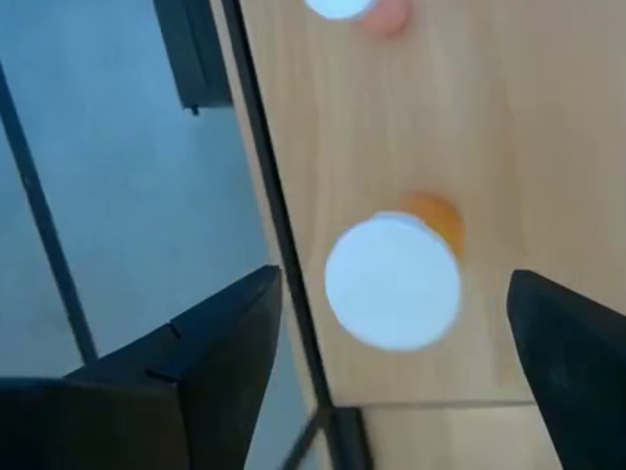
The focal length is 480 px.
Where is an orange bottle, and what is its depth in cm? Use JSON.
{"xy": [397, 277], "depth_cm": 15.1}
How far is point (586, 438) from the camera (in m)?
0.077
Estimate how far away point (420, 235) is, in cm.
14.7
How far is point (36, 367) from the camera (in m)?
1.601
